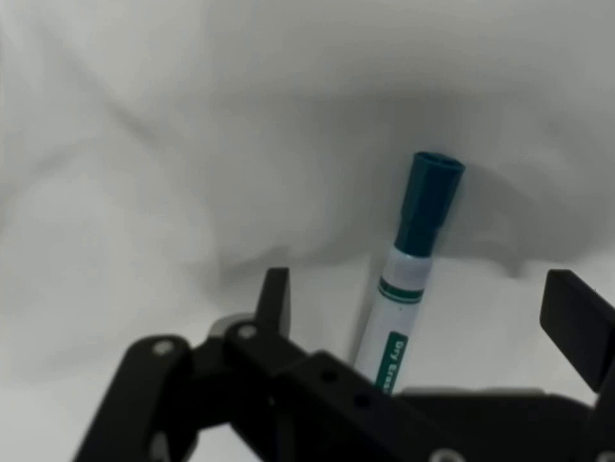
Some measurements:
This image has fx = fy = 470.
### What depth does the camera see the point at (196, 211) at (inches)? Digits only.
7.3

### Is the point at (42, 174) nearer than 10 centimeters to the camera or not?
No

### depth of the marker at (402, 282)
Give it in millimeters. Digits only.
175

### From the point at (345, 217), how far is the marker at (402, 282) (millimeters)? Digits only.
32

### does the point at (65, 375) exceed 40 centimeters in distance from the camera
No

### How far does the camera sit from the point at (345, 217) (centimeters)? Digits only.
17.8

